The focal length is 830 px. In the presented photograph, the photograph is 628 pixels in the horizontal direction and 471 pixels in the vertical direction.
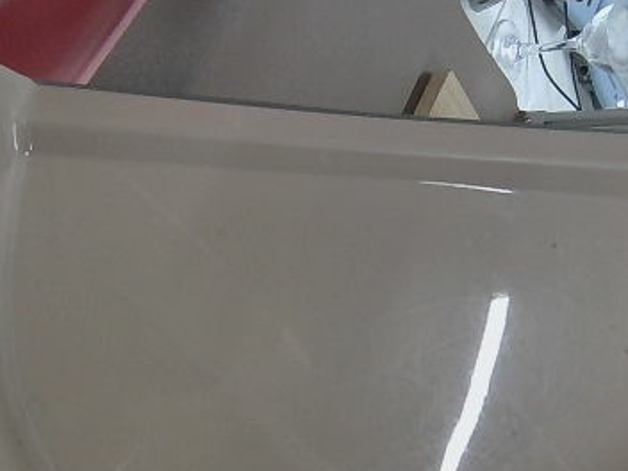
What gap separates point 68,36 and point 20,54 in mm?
30

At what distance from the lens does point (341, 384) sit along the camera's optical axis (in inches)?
9.64

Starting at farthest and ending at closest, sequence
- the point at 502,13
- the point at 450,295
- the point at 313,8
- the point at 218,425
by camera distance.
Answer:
1. the point at 502,13
2. the point at 313,8
3. the point at 450,295
4. the point at 218,425

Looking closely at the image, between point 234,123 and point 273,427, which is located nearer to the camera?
point 273,427

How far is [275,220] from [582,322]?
10.2cm

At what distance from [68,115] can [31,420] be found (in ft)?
0.309

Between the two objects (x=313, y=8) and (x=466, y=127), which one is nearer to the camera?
(x=466, y=127)

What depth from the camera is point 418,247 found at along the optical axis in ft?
0.861

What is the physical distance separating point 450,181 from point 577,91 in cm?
80.7

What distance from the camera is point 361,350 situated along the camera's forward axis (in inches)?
9.81

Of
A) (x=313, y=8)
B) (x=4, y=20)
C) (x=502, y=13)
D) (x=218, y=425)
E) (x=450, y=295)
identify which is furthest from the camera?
(x=502, y=13)

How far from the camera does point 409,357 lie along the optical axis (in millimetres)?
248

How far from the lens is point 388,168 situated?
0.885ft

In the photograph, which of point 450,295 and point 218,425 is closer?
point 218,425

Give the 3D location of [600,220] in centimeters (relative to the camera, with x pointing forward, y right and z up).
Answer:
(26.9, 9.4, 0.5)

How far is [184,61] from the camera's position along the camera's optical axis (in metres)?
0.462

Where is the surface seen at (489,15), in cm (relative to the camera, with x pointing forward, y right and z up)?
(87.5, 18.5, 23.2)

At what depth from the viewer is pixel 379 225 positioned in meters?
0.265

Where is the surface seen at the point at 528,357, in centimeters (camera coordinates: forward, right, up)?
(25.1, 6.6, -3.8)

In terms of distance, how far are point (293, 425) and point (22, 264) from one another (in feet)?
0.301

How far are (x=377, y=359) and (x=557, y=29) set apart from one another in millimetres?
828

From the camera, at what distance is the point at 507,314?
256mm

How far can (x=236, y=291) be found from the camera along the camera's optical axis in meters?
0.254
